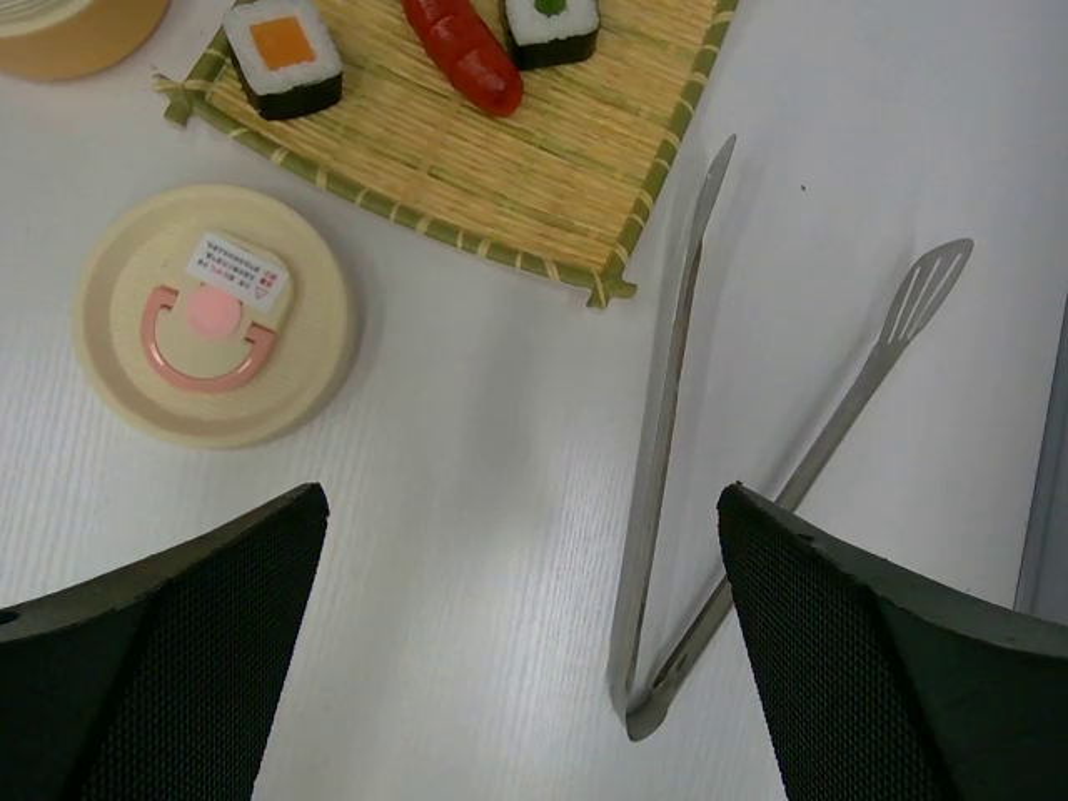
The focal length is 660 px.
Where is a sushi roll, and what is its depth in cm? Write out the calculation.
Pixel: (287, 59)
Edges: (237, 71), (330, 40)
Apparent span = √((330 - 237)² + (71 - 40)²) = 98 px
Real span ≈ 4.1 cm
Distance = focal length · real span / apparent span = 660 · 4.1 / 98 = 27.6 cm
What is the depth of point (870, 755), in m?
0.083
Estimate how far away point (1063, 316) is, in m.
0.334
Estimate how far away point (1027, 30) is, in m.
0.339
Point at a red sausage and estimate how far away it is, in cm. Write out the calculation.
Pixel: (458, 40)
Edges: (441, 69), (491, 32)
Apparent span = √((491 - 441)² + (69 - 32)²) = 62 px
Real span ≈ 2.7 cm
Distance = focal length · real span / apparent span = 660 · 2.7 / 62 = 28.7 cm
